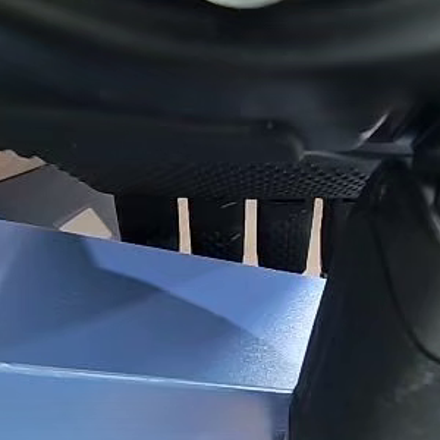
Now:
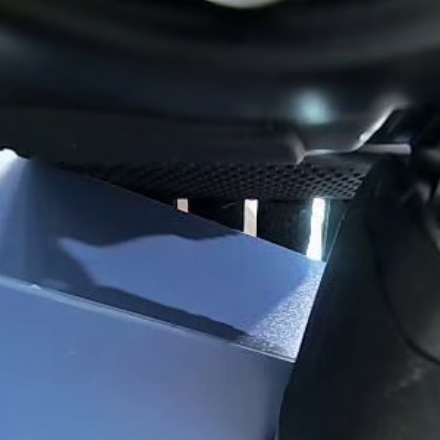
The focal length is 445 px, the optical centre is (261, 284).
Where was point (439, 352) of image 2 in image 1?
on the gripper
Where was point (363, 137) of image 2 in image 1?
on the gripper
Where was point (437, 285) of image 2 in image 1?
on the gripper
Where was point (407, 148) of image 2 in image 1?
on the gripper
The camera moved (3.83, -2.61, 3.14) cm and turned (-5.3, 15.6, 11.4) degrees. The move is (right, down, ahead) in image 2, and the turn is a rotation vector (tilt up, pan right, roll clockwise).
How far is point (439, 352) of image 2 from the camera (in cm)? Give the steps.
In image 1: it moves with the camera, so can't triangulate
Depth by eye ≈ 6.5 cm
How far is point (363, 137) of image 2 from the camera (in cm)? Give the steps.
In image 1: it moves with the camera, so can't triangulate
Depth by eye ≈ 6.0 cm
